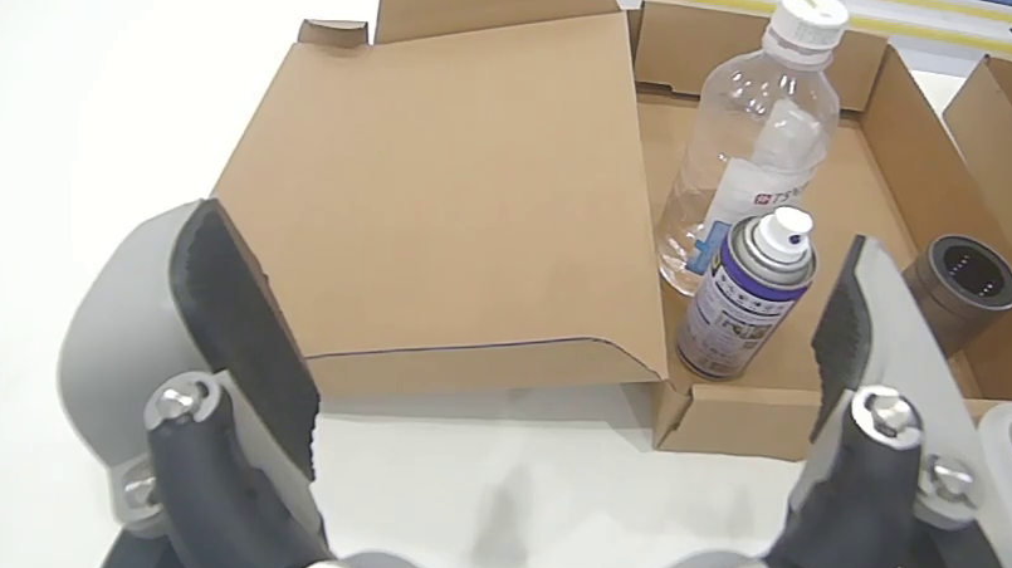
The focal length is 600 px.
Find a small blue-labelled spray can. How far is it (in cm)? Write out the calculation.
Location: (749, 298)
Edges: (711, 266), (786, 314)
Apparent size = sqrt((786 - 711)^2 + (314 - 266)^2) = 89 px
Real size ≈ 4.0 cm
Depth = focal length * real size / apparent size = 600 * 4.0 / 89 = 27.0 cm
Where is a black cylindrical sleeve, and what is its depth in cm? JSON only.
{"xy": [964, 283], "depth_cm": 32.4}
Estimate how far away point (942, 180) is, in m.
0.40
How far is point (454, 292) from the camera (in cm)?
30.7
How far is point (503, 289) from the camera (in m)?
0.30
